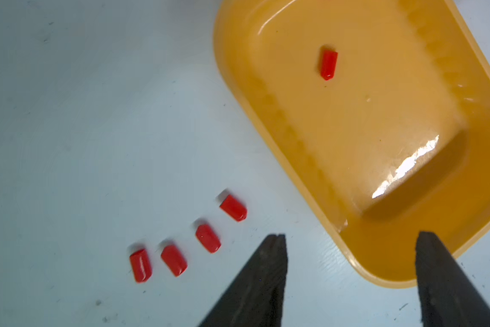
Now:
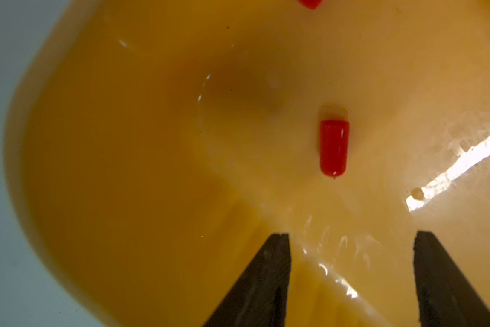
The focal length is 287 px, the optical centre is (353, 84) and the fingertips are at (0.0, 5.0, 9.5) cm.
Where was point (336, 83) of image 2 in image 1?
[332, 34]
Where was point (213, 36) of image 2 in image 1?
[278, 0]
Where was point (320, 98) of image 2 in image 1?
[322, 41]
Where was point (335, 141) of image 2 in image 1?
[330, 61]
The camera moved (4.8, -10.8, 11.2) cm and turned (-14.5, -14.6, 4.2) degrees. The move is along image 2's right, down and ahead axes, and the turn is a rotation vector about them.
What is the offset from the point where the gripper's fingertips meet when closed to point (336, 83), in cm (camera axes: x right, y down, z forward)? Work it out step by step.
Match in image 1: (332, 34)
Lens distortion: small
Without the rotation = (332, 34) rotated by (14.5, 14.6, -4.2) degrees = (401, -49)
Parallax in y = -49 − 83 = -132 px
Pixels from centre = -49 − 84 = -133 px
Depth = (focal length × move down − pixels from centre × move ahead) ÷ parallax = (287 × (-10.8) − (-133) × 11.2) ÷ (-132) = (-3099.6 − (-1489.6)) ÷ (-132) = -1610 ÷ (-132) = 12.2 cm
Right of the camera = (x − centre x) × depth ÷ focal length = (336 − 353) × 12.2 ÷ 287 = -0.7 cm
Down from the camera = (y − centre y) × depth ÷ focal length = (83 − 84) × 12.2 ÷ 287 = 0.0 cm
Offset = (right, down, depth) − fingertips = (-0.7, 0.0, 12.2) − (0.0, 5.0, 9.5) = (-0.7, -5.0, 2.7) cm
Between the fingers? no
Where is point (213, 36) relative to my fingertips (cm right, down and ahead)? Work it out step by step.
Match in image 1: (278, 0)
Lens distortion: small
Without the rotation = (278, 0) rotated by (14.5, 14.6, -4.2) degrees = (340, -79)
Parallax in x = 340 − 213 = 127 px
Pixels from centre = 340 − 353 = -13 px
Depth = (focal length × move right − pixels from centre × move ahead) ÷ parallax = (287 × 4.8 − (-13) × 11.2) ÷ 127 = (1377.6 − (-145.6)) ÷ 127 = 1523.2 ÷ 127 = 12.0 cm
Right of the camera = (x − centre x) × depth ÷ focal length = (213 − 353) × 12.0 ÷ 287 = -5.9 cm
Down from the camera = (y − centre y) × depth ÷ focal length = (36 − 84) × 12.0 ÷ 287 = -2.0 cm
Offset = (right, down, depth) − fingertips = (-5.9, -2.0, 12.0) − (0.0, 5.0, 9.5) = (-5.9, -7.0, 2.5) cm
Between the fingers? no
